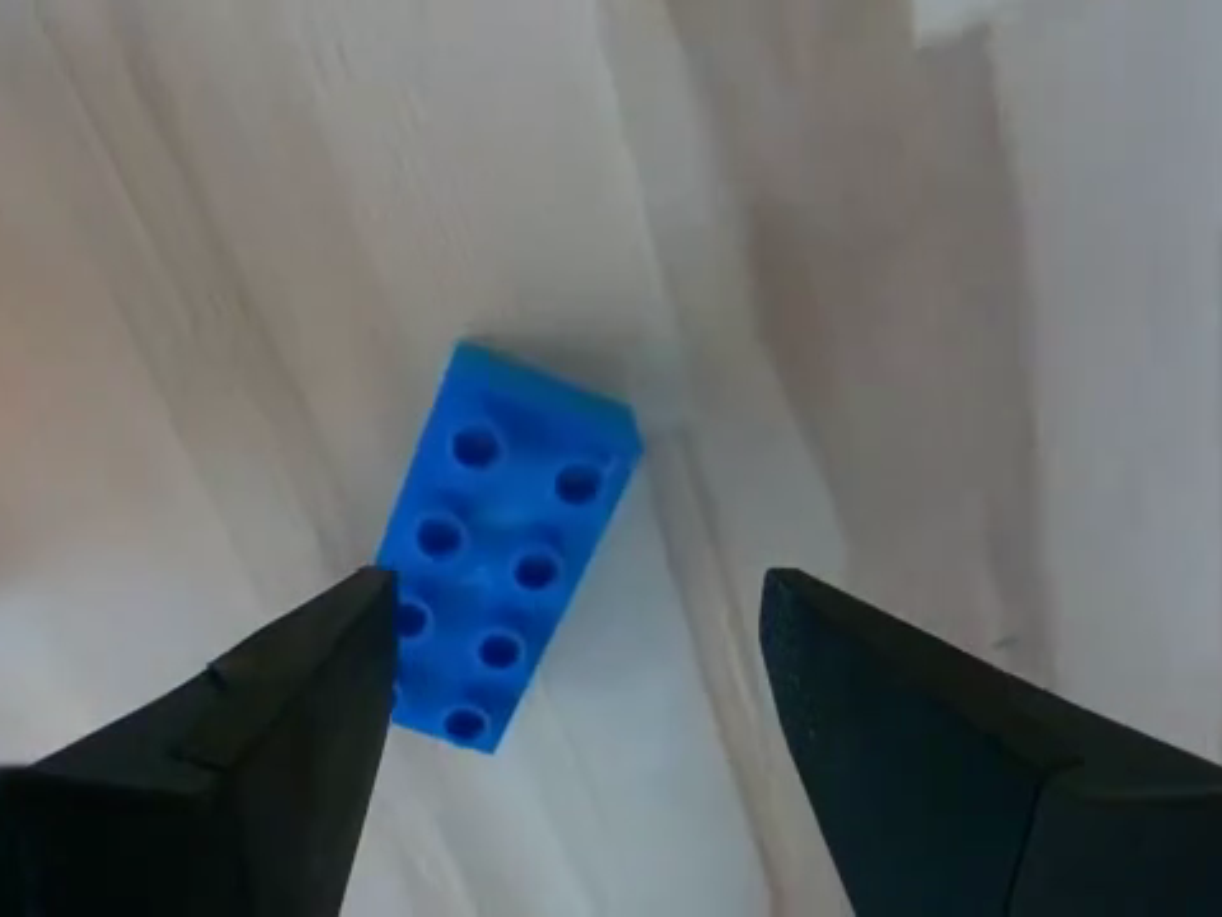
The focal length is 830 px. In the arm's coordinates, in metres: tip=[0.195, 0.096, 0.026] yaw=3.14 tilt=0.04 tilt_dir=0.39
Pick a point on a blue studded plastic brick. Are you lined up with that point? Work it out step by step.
Blue studded plastic brick: at (528, 444)
Where the gripper would land: (588, 518)
Error right in the picture: about -0.010 m
Error up in the picture: about 0.012 m
Picture right, in the arm's axes = (cos(yaw), sin(yaw)) = (cos(3.14), sin(3.14)) = (-1.000, 0.002)
Picture up, in the arm's axes = (-sin(yaw), cos(yaw)) = (-0.002, -1.000)
Move = error right * picture right + error up * picture up = -0.010 * (-1.000, 0.002) + 0.012 * (-0.002, -1.000) = (0.010, -0.012) m
New position = tip + move = (0.195, 0.096) + (0.010, -0.012) = (0.205, 0.084) m
Distance to move = sqrt(0.010^2 + (-0.012)^2) = 0.016 m
Lined up (within 0.02 m)? 0.016 < 0.02, so yes
